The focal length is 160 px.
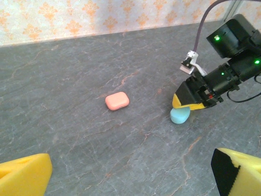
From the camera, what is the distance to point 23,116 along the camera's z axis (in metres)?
0.39

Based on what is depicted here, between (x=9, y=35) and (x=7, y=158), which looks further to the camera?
(x=9, y=35)

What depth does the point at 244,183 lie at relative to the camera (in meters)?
0.07

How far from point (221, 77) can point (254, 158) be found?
0.29 meters

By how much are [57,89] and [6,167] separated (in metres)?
0.41

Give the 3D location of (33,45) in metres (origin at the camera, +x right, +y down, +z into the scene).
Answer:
(-0.339, -0.187, 0.567)

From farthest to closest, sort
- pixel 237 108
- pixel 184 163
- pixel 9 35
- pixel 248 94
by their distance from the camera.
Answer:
pixel 9 35 → pixel 248 94 → pixel 237 108 → pixel 184 163

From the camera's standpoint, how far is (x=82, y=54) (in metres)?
0.56

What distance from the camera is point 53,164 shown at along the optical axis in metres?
0.33

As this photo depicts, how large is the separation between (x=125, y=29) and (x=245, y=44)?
50.1 centimetres

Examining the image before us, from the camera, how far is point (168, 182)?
0.32 meters

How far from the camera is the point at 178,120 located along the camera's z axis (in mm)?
396

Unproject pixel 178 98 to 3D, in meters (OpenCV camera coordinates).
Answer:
(0.119, 0.001, 0.378)

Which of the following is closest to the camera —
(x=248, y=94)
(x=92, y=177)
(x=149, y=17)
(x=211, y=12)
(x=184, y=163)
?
(x=92, y=177)

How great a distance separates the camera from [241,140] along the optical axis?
0.40 m

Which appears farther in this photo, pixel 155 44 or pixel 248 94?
pixel 155 44

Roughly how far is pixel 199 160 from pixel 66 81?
41.0 centimetres

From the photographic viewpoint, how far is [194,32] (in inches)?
28.30

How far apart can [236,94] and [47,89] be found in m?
0.57

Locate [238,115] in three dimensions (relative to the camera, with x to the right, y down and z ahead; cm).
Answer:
(30.8, 4.8, 44.3)

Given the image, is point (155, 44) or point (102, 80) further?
point (155, 44)

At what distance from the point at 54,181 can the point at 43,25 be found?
1.675 feet

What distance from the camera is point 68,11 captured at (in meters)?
0.55
